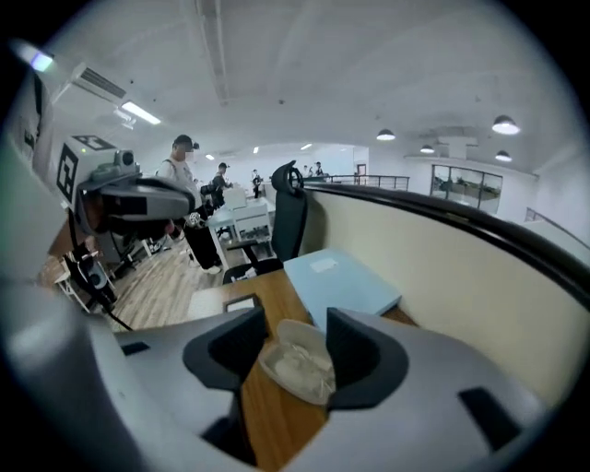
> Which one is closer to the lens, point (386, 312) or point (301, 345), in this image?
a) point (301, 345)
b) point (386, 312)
a)
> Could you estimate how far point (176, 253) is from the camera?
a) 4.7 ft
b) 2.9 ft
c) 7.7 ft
c)
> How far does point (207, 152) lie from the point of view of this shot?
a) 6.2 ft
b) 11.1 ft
b)
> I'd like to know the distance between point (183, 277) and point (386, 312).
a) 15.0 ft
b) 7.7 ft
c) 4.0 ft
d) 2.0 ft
b)
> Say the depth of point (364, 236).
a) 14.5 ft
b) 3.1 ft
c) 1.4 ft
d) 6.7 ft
c)
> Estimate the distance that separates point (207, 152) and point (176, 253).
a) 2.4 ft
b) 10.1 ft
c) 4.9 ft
b)
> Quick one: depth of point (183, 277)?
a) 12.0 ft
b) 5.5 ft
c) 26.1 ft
b)
